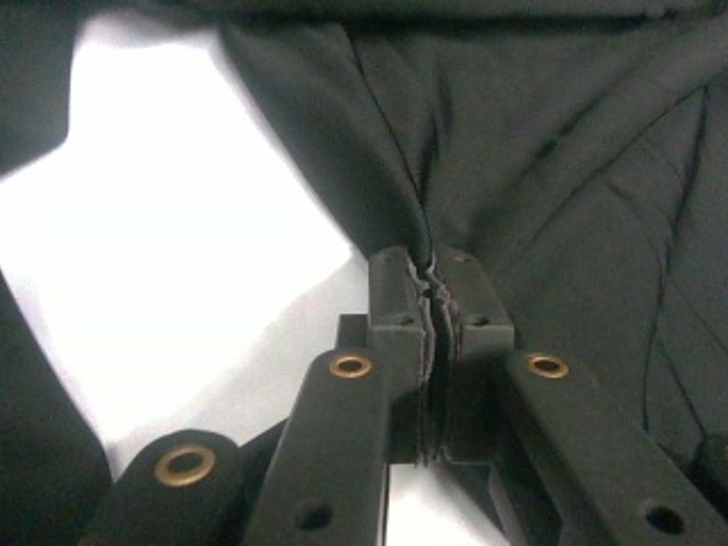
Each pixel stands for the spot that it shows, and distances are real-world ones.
How much distance lies between the spot at pixel x=26, y=403 and the spot at pixel x=67, y=171, point to point?
Answer: 0.061 m
Nearer to camera: the spot at pixel x=569, y=412, or the spot at pixel x=67, y=171?
Answer: The spot at pixel x=569, y=412
So how far away from us is the spot at pixel x=565, y=201 in this picture?
Answer: 0.177 m
